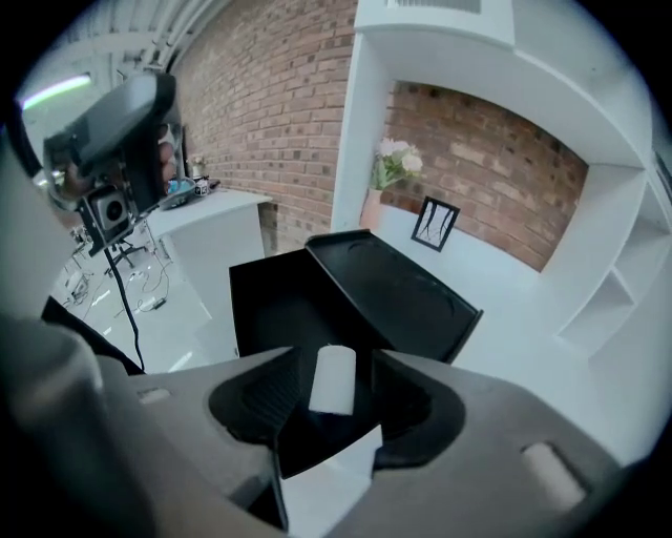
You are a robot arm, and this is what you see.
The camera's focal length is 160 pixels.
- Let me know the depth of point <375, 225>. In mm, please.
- 563 millimetres
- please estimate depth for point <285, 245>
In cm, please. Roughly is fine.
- 102 centimetres
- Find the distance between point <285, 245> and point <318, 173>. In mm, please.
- 522 millimetres
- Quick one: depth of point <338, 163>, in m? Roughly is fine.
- 0.33 metres
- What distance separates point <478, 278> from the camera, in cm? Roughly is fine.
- 46 centimetres
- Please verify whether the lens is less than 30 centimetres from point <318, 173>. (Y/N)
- N
